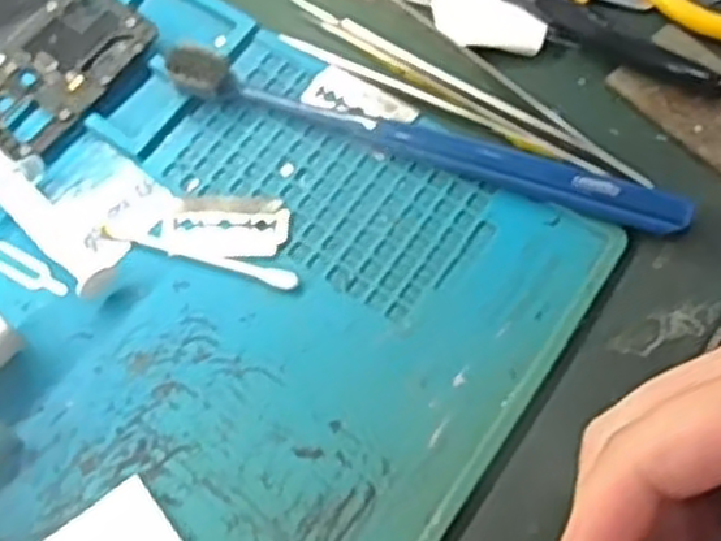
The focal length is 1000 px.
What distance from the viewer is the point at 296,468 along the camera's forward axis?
30.8 centimetres

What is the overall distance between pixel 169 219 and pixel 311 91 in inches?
2.71

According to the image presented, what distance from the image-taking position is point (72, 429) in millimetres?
319

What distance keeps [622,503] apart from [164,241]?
179 millimetres

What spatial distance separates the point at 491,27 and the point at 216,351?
0.499ft

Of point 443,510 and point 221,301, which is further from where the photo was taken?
point 221,301

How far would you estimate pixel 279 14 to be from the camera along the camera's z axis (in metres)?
0.376

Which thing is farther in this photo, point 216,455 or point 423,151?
point 423,151

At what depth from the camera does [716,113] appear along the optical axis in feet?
1.120

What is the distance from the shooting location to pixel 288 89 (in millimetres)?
363

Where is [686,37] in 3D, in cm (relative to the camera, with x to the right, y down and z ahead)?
(11.9, -8.5, 35.3)

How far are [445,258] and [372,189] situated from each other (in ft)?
0.118

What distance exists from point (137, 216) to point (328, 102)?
0.078 metres

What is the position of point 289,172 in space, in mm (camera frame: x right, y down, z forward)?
(-24, -35, 350)

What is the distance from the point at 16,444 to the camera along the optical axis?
317mm

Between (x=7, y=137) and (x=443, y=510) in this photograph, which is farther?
(x=7, y=137)

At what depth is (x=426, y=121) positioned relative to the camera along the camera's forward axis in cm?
34.9

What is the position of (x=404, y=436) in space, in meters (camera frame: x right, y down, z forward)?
(0.014, 0.050, 0.308)

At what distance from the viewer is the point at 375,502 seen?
0.988ft

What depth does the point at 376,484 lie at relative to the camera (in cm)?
30.3
